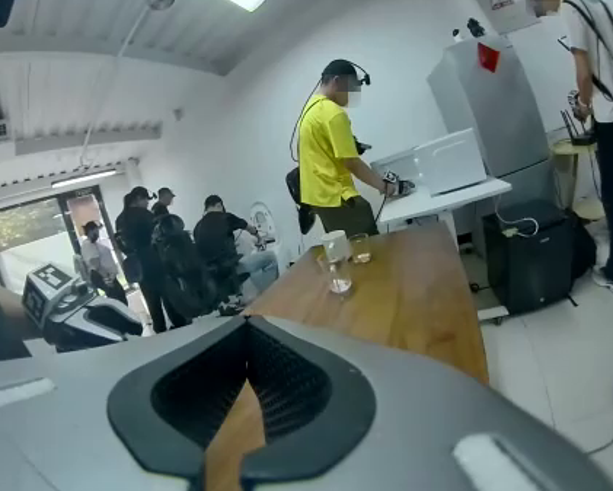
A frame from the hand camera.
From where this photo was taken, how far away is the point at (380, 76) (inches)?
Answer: About 61.8 inches from the camera.
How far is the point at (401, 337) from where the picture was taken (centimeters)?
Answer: Maybe 40.0 centimeters.
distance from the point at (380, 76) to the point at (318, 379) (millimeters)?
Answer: Estimated: 2190 millimeters.
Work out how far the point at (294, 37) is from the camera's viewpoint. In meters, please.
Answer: The camera is 1.620 meters from the point at (294, 37).
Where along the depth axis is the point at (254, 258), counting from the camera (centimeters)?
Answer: The depth is 191.7 centimeters.
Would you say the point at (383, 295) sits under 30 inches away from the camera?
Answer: yes
